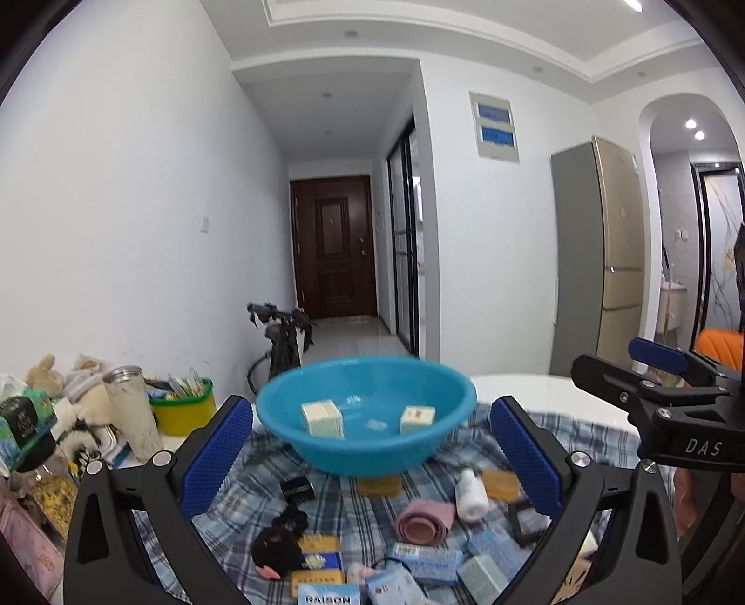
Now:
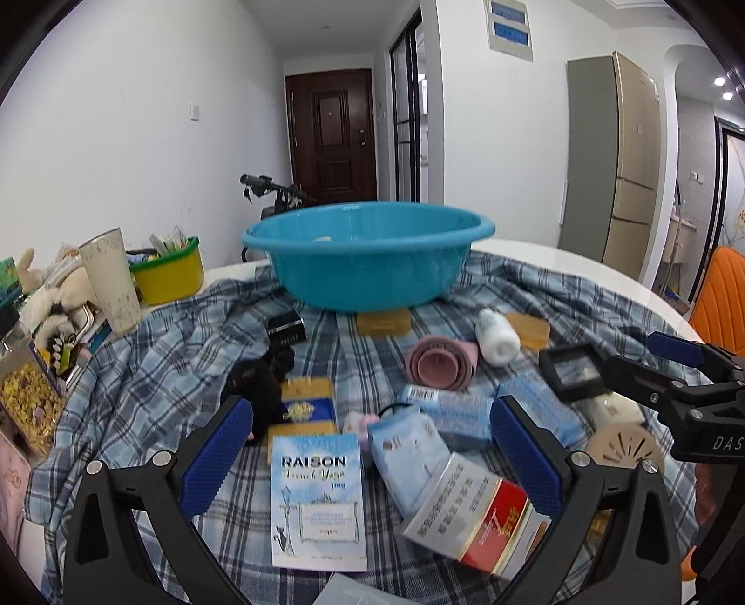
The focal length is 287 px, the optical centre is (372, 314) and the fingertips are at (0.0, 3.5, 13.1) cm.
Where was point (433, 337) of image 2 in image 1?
[417, 504]
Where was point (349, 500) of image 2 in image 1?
out of view
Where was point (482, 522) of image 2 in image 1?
out of view
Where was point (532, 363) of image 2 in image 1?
[503, 512]
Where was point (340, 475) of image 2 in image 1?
out of view
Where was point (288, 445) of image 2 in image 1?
[310, 589]
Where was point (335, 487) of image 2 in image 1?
out of view
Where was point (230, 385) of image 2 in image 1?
[261, 543]
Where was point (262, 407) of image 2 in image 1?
[286, 561]
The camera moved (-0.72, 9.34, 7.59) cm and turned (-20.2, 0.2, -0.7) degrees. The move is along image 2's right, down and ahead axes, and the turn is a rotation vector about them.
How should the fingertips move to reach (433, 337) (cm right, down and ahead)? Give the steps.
In image 1: (417, 504)
Lens distortion: too large to triangulate
Depth ≈ 23.7 cm
Right of the camera = (x - centre x) × depth / focal length = (433 - 372) × 23.7 / 287 = 5.0 cm
Down from the camera = (y - centre y) × depth / focal length = (337 - 314) × 23.7 / 287 = 1.9 cm
From the fingertips = (right, down, depth) - fingertips = (5.0, 1.9, 23.7) - (0.0, 3.5, 13.1) = (5.0, -1.6, 10.6) cm
Between the fingers? no
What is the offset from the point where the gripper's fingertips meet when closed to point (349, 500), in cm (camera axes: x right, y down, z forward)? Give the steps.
In image 1: out of view, so can't triangulate
Depth ≈ 13.6 cm
Right of the camera ≈ -1.3 cm
Down from the camera ≈ 10.5 cm
From the fingertips = (right, down, depth) - fingertips = (-1.3, 10.5, 13.6) - (0.0, 3.5, 13.1) = (-1.3, 7.0, 0.5) cm
Between the fingers? no
